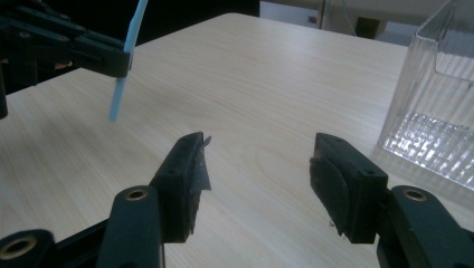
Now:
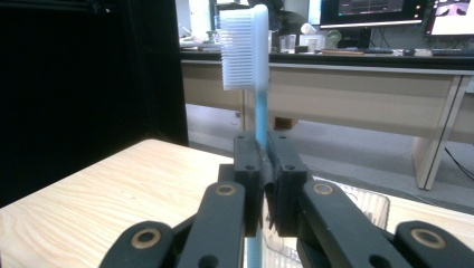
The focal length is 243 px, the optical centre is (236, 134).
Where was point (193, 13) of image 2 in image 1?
out of view
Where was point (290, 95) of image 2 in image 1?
out of view
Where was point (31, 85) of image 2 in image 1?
out of view
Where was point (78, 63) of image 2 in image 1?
out of view
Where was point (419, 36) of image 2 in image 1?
out of view
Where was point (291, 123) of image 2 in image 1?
[376, 31]
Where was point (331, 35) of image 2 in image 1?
out of view
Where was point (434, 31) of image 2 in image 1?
out of view
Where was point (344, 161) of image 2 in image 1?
hidden
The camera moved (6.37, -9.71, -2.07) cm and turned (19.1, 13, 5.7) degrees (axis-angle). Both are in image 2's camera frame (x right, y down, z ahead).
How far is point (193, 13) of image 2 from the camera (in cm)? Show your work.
Match in image 1: out of view, so can't triangulate
Depth ≈ 386.1 cm
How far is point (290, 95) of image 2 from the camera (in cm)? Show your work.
Match in image 1: out of view, so can't triangulate
Depth ≈ 163.6 cm
